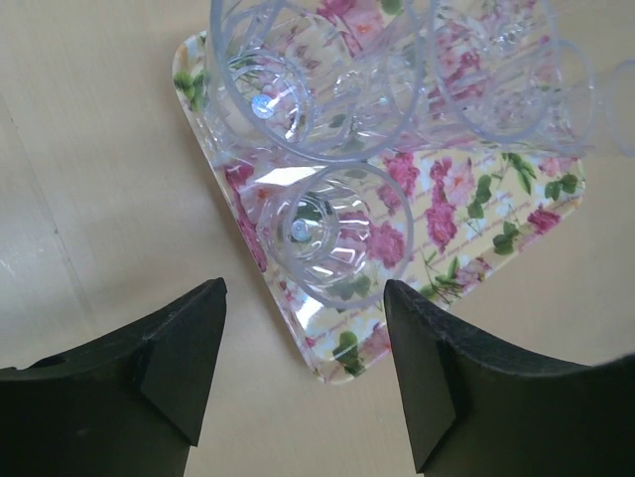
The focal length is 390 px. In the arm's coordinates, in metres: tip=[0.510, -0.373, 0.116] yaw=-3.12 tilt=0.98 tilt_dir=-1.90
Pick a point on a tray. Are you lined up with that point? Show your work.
Tray: pixel (496, 239)
Where the gripper would land if it went straight down: (244, 273)
Gap right in the picture: about 0.207 m
Gap up in the picture: about 0.020 m
Picture right, in the arm's axes = (cos(yaw), sin(yaw)) = (cos(-3.12), sin(-3.12)) = (-1.000, -0.022)
Picture up, in the arm's axes = (-sin(yaw), cos(yaw)) = (0.022, -1.000)
Move = gap right * picture right + gap up * picture up = 0.207 * (-1.000, -0.022) + 0.020 * (0.022, -1.000) = (-0.207, -0.025) m
New position = tip + move = (0.510, -0.373) + (-0.207, -0.025) = (0.303, -0.398) m
Length of the move = sqrt((-0.207)^2 + (-0.025)^2) = 0.209 m
Lined up (within 0.02 m)? 0.209 >= 0.02, so no
